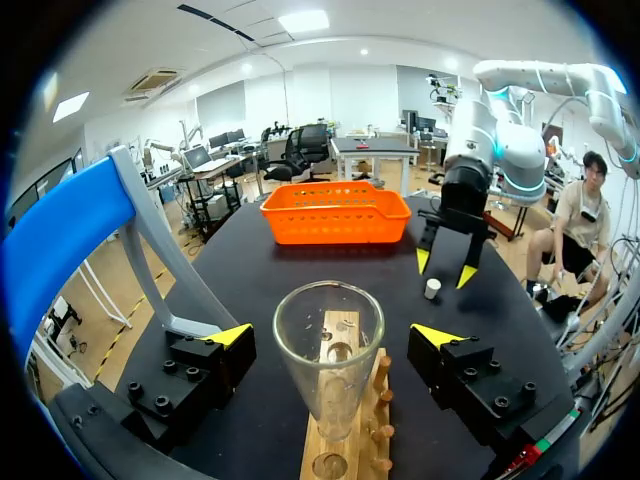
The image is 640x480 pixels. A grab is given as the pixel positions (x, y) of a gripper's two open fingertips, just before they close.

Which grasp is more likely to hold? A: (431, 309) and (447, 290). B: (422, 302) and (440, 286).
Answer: B

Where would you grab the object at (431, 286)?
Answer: [[418, 288], [443, 297]]

